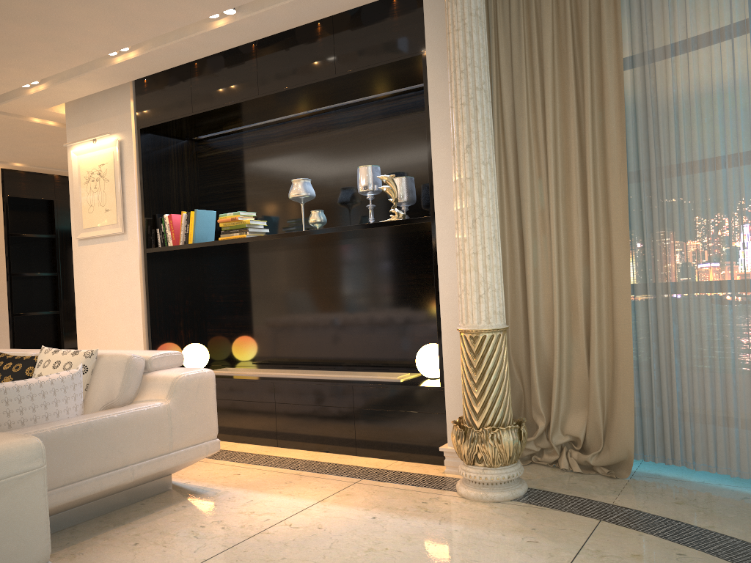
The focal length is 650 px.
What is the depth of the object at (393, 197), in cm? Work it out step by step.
Edge pixels: (390, 174), (394, 220)
True size ≈ 28.0 cm
Apparent size = √((394 - 390)² + (220 - 174)²) = 46 px
Depth = focal length × true size / apparent size = 650 × 28.0 / 46 = 395.7 cm
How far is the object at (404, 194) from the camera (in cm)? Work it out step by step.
Edge pixels: (401, 176), (407, 218)
True size ≈ 27.4 cm
Apparent size = √((407 - 401)² + (218 - 176)²) = 42 px
Depth = focal length × true size / apparent size = 650 × 27.4 / 42 = 424.0 cm
